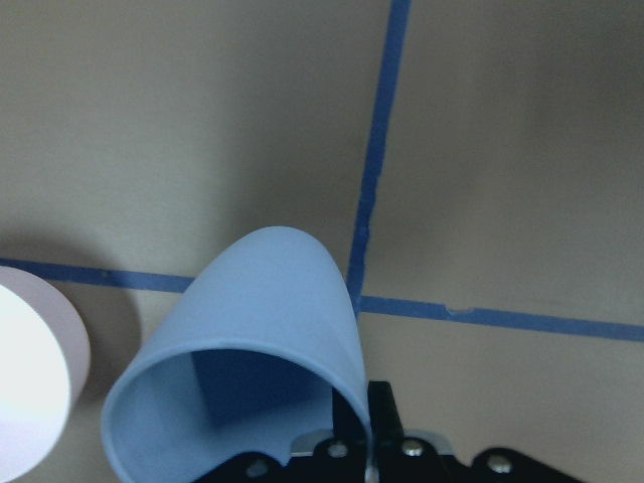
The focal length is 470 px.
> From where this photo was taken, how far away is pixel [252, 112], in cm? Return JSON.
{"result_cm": 24.6}
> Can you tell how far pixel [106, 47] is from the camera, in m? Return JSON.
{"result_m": 0.240}
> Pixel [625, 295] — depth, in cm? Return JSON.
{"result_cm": 26.6}
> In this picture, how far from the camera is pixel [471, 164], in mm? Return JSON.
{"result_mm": 252}
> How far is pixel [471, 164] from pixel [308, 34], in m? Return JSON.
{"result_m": 0.109}
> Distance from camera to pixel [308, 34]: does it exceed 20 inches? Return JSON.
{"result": false}
